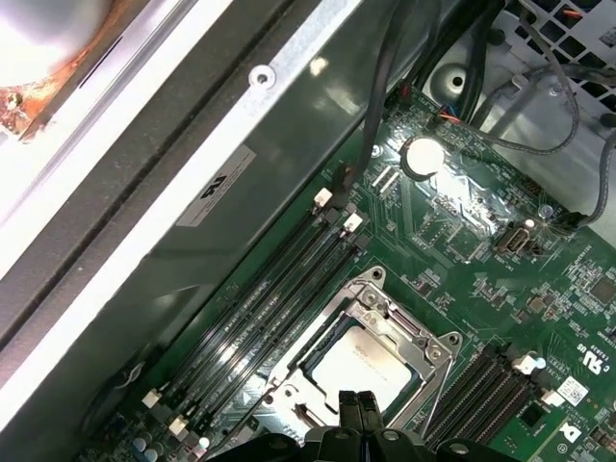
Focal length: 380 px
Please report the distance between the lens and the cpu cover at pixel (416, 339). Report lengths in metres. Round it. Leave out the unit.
0.21
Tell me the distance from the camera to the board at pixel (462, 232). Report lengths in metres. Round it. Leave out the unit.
0.21
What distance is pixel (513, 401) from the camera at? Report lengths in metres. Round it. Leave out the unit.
0.20
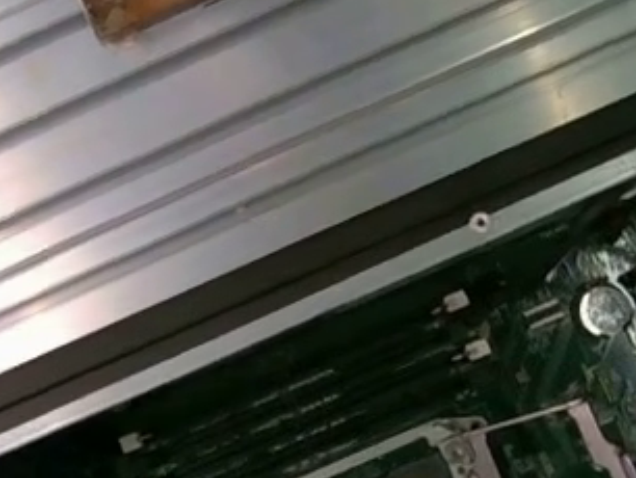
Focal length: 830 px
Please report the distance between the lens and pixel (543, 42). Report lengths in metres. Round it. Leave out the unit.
0.38
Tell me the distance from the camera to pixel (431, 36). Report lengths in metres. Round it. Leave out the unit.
0.39
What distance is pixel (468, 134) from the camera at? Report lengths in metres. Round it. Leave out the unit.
0.38
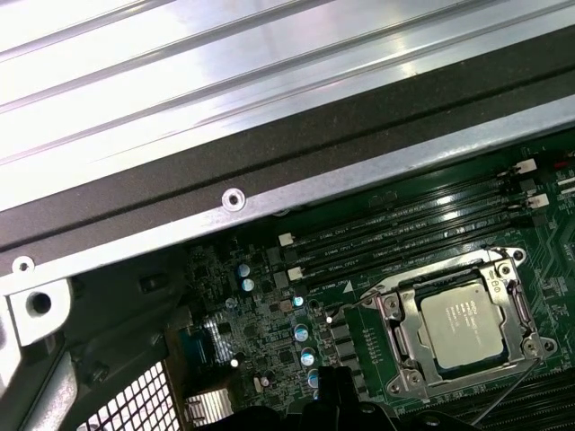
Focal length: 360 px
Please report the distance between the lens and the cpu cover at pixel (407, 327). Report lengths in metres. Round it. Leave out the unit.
0.21
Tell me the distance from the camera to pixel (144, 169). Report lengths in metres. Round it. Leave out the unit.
0.08
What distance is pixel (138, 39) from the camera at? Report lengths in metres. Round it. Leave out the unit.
0.26
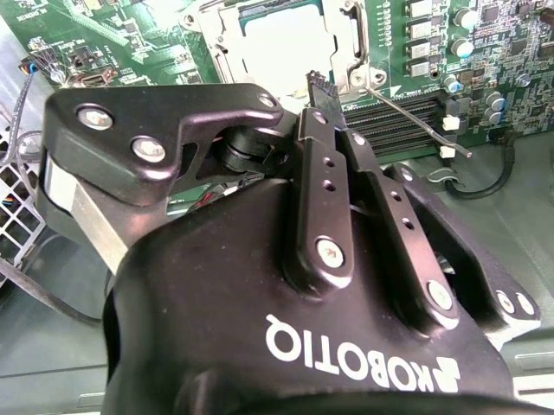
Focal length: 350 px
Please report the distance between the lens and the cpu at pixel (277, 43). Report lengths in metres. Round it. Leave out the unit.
0.18
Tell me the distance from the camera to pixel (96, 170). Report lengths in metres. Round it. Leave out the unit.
0.07
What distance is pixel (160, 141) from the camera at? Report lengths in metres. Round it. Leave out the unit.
0.08
